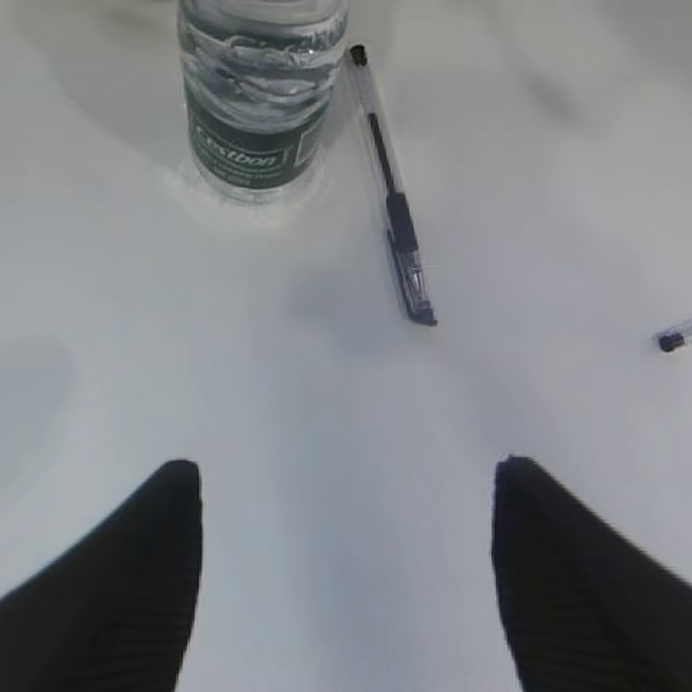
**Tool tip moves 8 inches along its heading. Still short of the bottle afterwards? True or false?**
False.

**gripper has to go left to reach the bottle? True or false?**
True.

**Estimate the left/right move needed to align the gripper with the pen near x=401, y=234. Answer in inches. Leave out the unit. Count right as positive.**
1.1

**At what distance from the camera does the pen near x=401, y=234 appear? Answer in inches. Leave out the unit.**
13.7

